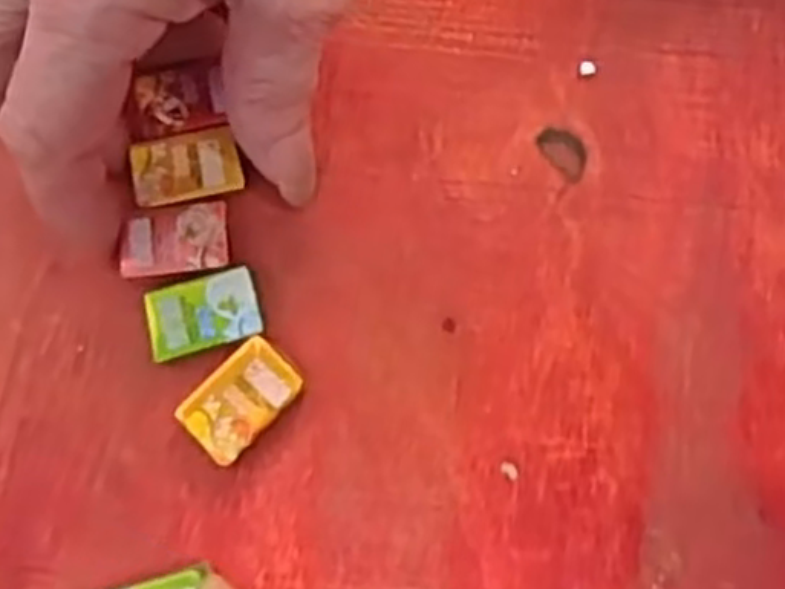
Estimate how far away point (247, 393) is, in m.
0.240
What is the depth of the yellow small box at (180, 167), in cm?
25.4
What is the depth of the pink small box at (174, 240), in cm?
24.9
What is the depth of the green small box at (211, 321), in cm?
24.8
